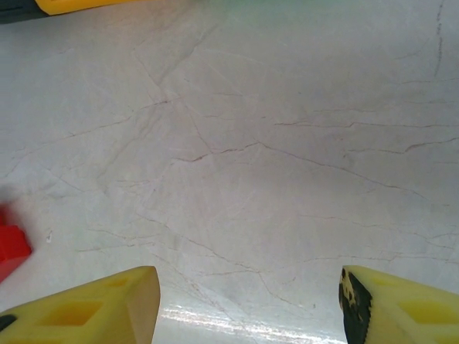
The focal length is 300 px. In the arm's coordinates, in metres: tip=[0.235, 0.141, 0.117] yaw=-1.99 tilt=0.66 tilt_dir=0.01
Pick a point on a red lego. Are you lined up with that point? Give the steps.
Red lego: at (11, 247)
Spot straight below the gripper: (299, 242)
Offset right in the image ≈ -0.239 m
Offset up in the image ≈ -0.009 m
Image right, in the arm's axes = (cos(yaw), sin(yaw)) = (cos(-1.99), sin(-1.99)) = (-0.407, -0.913)
Image up, in the arm's axes = (-sin(yaw), cos(yaw)) = (0.913, -0.407)
Move = offset right · image right + offset up · image up = -0.239 · (-0.407, -0.913) + (-0.009) · (0.913, -0.407) = (0.089, 0.222) m
Goal = tip + move = (0.235, 0.141) + (0.089, 0.222) = (0.324, 0.363) m
Length of the move = √(0.089² + 0.222²) = 0.239 m
Lined up (within 0.02 m)? 0.239 ≥ 0.02, so no
